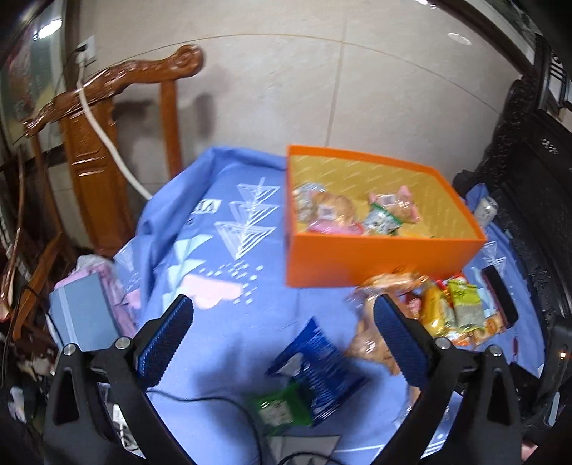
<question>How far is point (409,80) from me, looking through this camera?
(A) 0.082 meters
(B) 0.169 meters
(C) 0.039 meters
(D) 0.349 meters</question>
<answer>D</answer>
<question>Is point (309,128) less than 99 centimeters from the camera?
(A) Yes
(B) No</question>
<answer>A</answer>
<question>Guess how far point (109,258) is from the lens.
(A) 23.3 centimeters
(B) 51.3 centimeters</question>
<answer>B</answer>
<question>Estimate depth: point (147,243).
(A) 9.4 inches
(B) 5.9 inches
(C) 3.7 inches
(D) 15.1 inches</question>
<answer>D</answer>
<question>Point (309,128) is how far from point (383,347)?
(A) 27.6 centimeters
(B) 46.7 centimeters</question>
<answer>B</answer>
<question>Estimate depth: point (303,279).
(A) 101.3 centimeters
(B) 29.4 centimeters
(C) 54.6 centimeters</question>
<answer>B</answer>
